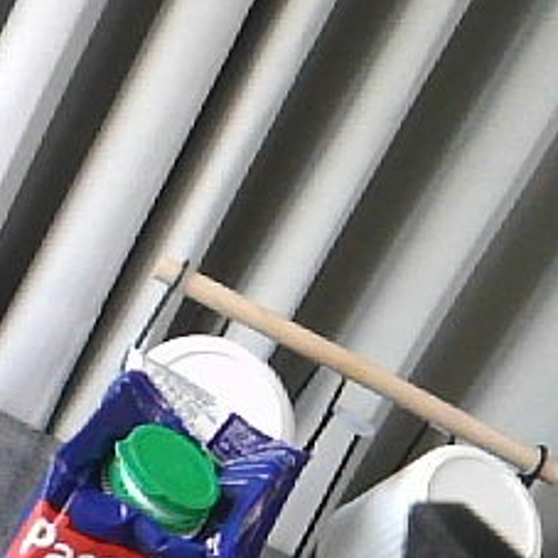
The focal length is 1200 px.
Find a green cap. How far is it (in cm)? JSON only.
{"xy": [163, 470], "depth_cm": 32.8}
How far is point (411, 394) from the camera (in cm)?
65.5
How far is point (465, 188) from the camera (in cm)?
77.5
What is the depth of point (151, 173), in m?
0.78
